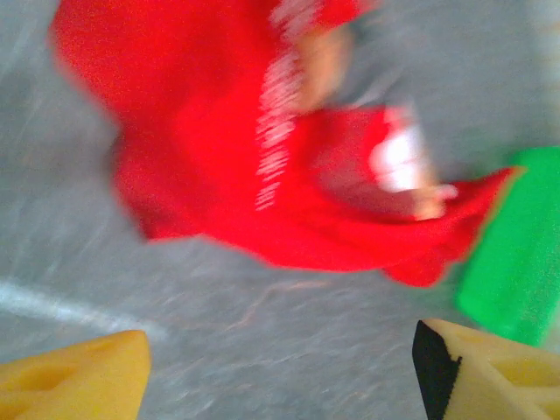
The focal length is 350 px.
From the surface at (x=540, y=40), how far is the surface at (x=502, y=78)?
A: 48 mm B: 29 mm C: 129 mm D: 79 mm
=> C
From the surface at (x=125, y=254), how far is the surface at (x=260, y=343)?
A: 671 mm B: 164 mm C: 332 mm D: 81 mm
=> B
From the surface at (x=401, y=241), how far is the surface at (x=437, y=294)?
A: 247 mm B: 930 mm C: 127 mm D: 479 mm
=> A
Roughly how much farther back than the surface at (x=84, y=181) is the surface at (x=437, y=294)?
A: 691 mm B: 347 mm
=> B
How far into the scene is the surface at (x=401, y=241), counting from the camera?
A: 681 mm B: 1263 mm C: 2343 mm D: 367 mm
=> D
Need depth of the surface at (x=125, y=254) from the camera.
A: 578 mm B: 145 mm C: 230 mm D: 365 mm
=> C
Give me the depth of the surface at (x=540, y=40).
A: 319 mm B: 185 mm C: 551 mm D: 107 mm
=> C
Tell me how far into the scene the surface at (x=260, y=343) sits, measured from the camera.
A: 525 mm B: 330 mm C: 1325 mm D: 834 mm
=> B
